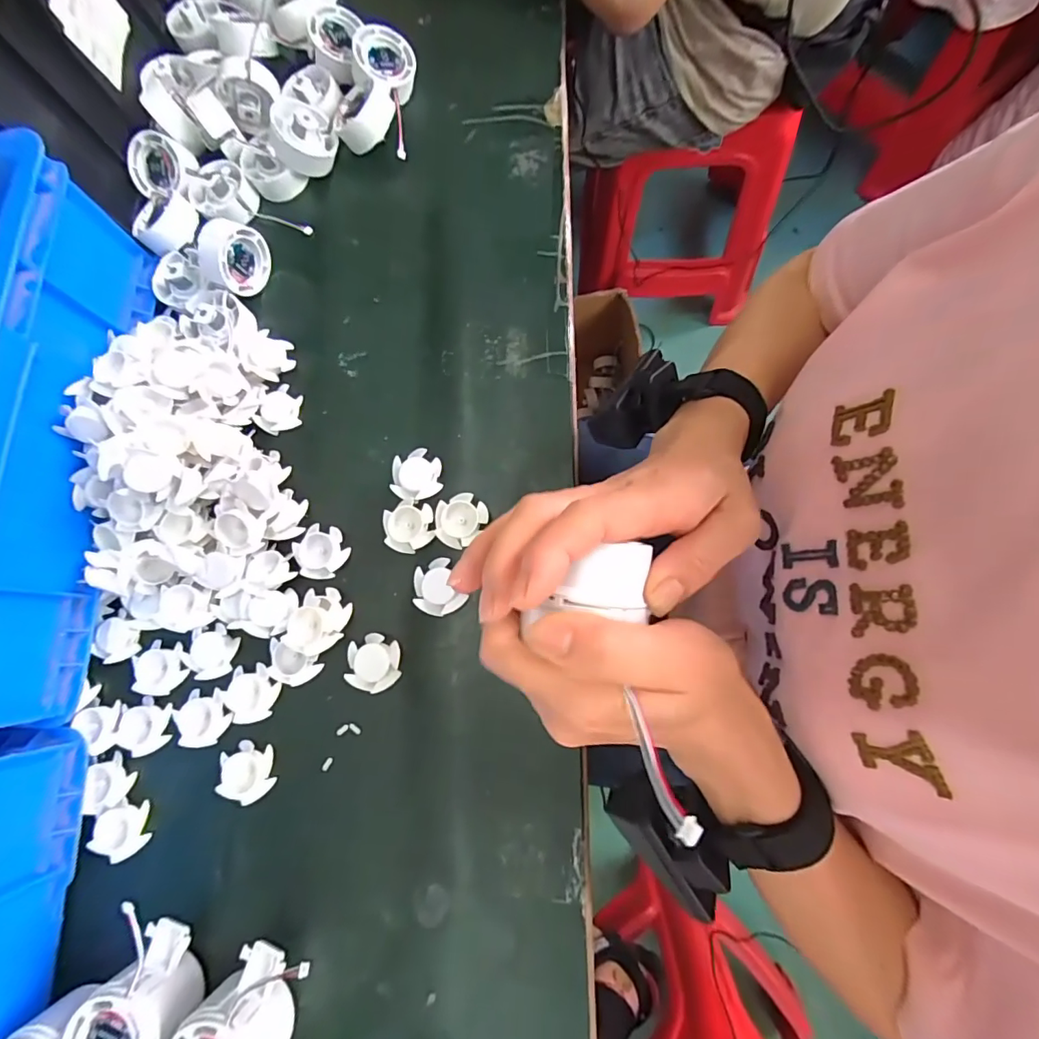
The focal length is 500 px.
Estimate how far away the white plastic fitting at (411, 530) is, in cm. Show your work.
Opposite edges: (406, 502), (406, 553)
Real size ~ 4.0 cm
Size in pixels = 553 - 502 = 51 px
Depth = focal length * real size / size in pixels = 500 * 4.0 / 51 = 39.2 cm
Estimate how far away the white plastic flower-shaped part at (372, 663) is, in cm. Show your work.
Opposite edges: (372, 632), (372, 694)
Real size ~ 4.6 cm
Size in pixels = 694 - 632 = 62 px
Depth = focal length * real size / size in pixels = 500 * 4.6 / 62 = 37.1 cm
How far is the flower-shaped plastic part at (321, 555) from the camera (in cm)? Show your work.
Opposite edges: (292, 552), (351, 552)
Real size ~ 4.6 cm
Size in pixels = 351 - 292 = 59 px
Depth = focal length * real size / size in pixels = 500 * 4.6 / 59 = 39.0 cm
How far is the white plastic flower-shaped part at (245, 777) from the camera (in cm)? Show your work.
Opposite edges: (245, 740), (245, 806)
Real size ~ 4.9 cm
Size in pixels = 806 - 740 = 66 px
Depth = focal length * real size / size in pixels = 500 * 4.9 / 66 = 37.1 cm
